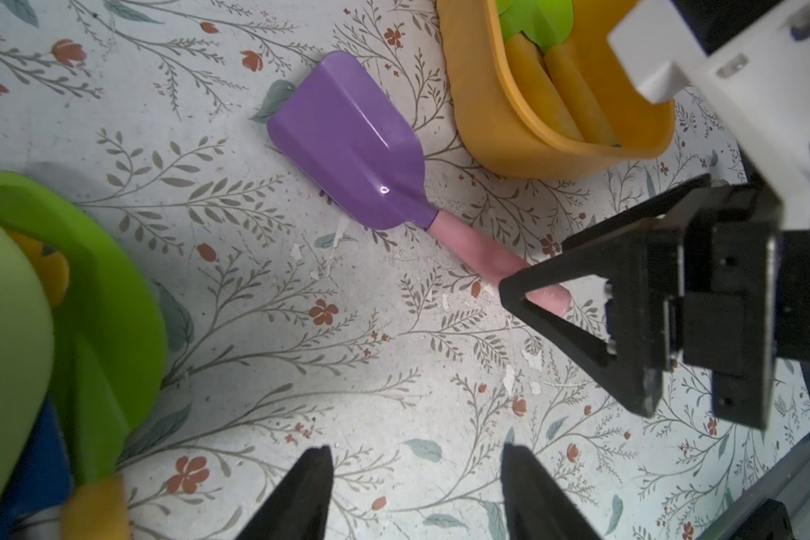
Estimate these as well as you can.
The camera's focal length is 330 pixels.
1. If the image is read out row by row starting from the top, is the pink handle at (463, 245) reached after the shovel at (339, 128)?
yes
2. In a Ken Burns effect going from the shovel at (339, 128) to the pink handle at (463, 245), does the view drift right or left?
right
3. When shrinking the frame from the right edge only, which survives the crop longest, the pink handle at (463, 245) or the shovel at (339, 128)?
the shovel
